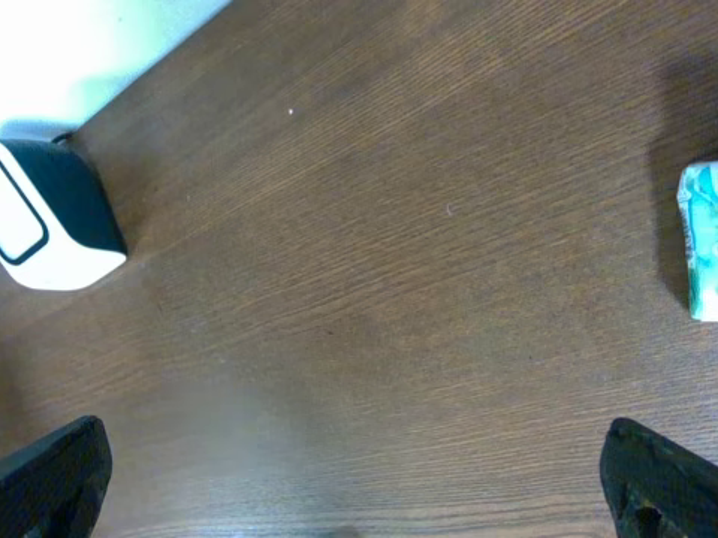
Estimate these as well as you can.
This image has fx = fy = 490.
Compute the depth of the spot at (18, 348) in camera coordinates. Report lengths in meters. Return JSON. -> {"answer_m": 0.534}
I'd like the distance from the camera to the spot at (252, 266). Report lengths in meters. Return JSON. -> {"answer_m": 0.377}
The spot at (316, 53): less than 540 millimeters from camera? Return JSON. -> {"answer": true}
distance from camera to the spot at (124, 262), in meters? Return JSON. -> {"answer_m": 0.443}
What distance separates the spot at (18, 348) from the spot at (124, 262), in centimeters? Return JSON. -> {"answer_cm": 21.4}
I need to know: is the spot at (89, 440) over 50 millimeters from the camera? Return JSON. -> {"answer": true}
